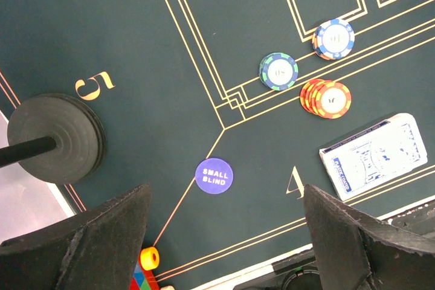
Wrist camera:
Input: lateral delta fingertips to the blue small-blind disc located at (213, 175)
Report lengths in cm.
Output: 2.5 left
Input: Question for the scene: gripper goes 20 centimetres ahead in its facing direction — is the blue small-blind disc located at (213, 175) still beyond it?
Output: no
